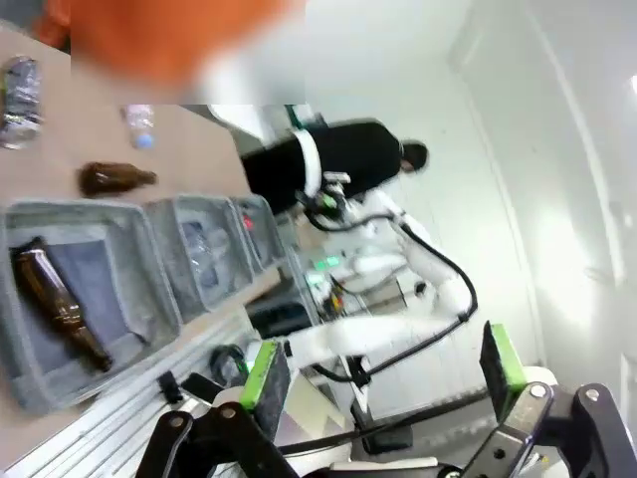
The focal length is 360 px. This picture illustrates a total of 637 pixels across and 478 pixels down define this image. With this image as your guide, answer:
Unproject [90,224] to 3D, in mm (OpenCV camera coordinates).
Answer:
(-347, -30, 473)

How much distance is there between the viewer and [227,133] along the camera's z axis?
1.238 meters

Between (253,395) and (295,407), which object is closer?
(253,395)

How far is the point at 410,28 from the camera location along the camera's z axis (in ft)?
8.865

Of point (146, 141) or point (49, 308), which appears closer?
point (49, 308)

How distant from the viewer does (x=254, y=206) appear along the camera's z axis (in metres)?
1.171

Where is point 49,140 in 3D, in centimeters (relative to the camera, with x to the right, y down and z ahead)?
(-41.7, -16.0, 43.2)

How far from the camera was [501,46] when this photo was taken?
2.250 meters

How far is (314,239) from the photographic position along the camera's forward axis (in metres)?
2.390

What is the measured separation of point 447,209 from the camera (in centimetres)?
351.8

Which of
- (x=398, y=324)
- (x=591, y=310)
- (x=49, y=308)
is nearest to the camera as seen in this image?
(x=49, y=308)

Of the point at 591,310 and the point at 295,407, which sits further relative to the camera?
the point at 591,310

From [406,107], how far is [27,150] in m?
3.565

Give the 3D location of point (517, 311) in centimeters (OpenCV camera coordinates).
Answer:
(221.9, 74.5, 356.4)

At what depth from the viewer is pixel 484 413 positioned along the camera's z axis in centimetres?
361.2

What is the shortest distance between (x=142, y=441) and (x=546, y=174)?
119.18 inches

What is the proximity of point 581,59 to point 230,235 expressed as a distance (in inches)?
83.39

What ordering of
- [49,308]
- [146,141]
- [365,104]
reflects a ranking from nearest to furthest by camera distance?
[49,308] < [146,141] < [365,104]

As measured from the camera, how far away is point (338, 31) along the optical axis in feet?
8.741

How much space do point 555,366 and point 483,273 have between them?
4.748 ft

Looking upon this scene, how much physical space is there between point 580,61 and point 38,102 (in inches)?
94.14

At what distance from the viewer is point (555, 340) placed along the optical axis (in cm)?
315.3

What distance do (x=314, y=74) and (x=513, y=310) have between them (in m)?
3.284
